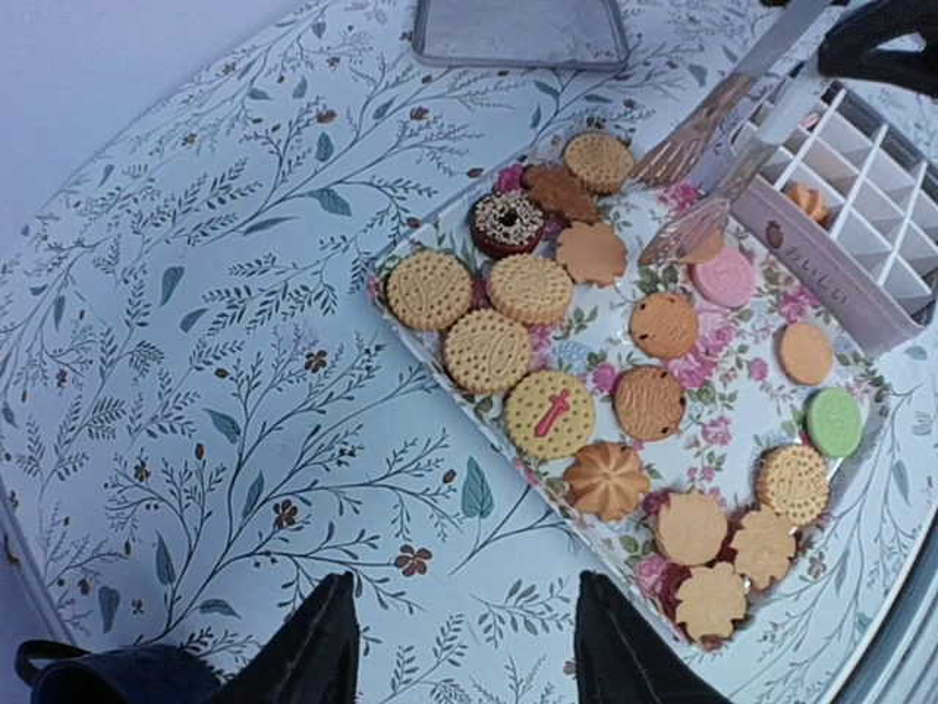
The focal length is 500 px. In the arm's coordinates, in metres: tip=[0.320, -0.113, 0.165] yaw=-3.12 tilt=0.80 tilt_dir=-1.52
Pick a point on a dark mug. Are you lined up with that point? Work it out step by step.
Dark mug: pixel (151, 673)
Where the gripper would land, going straight down: (476, 552)
Error right in the picture ≈ -0.161 m
Error up in the picture ≈ -0.076 m
Picture right, in the arm's axes = (cos(yaw), sin(yaw)) = (cos(-3.12), sin(-3.12)) = (-1.000, -0.022)
Picture up, in the arm's axes = (-sin(yaw), cos(yaw)) = (0.022, -1.000)
Move = error right × picture right + error up × picture up = -0.161 × (-1.000, -0.022) + (-0.076) × (0.022, -1.000) = (0.159, 0.080) m
Target = tip + move = (0.320, -0.113) + (0.159, 0.080) = (0.479, -0.033) m
Distance to move = √(0.159² + 0.080²) = 0.178 m
Lined up (within 0.02 m)? 0.178 ≥ 0.02, so no
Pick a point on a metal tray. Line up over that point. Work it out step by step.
Metal tray: pixel (578, 35)
Where the gripper would land, going straight down: (476, 552)
Error right in the picture ≈ 0.095 m
Error up in the picture ≈ 0.403 m
Picture right, in the arm's axes = (cos(yaw), sin(yaw)) = (cos(-3.12), sin(-3.12)) = (-1.000, -0.022)
Picture up, in the arm's axes = (-sin(yaw), cos(yaw)) = (0.022, -1.000)
Move = error right × picture right + error up × picture up = 0.095 × (-1.000, -0.022) + 0.403 × (0.022, -1.000) = (-0.086, -0.405) m
Target = tip + move = (0.320, -0.113) + (-0.086, -0.405) = (0.234, -0.518) m
Distance to move = √((-0.086)² + (-0.405)²) = 0.414 m
Already lined up (within 0.02 m)? 0.414 ≥ 0.02, so no
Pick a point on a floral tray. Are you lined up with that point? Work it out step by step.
Floral tray: pixel (743, 404)
Where the gripper would land, going straight down: (476, 552)
Error right in the picture ≈ 0.158 m
Error up in the picture ≈ 0.075 m
Picture right, in the arm's axes = (cos(yaw), sin(yaw)) = (cos(-3.12), sin(-3.12)) = (-1.000, -0.022)
Picture up, in the arm's axes = (-sin(yaw), cos(yaw)) = (0.022, -1.000)
Move = error right × picture right + error up × picture up = 0.158 × (-1.000, -0.022) + 0.075 × (0.022, -1.000) = (-0.156, -0.078) m
Target = tip + move = (0.320, -0.113) + (-0.156, -0.078) = (0.164, -0.191) m
Distance to move = √((-0.156)² + (-0.078)²) = 0.174 m
Lined up (within 0.02 m)? 0.174 ≥ 0.02, so no
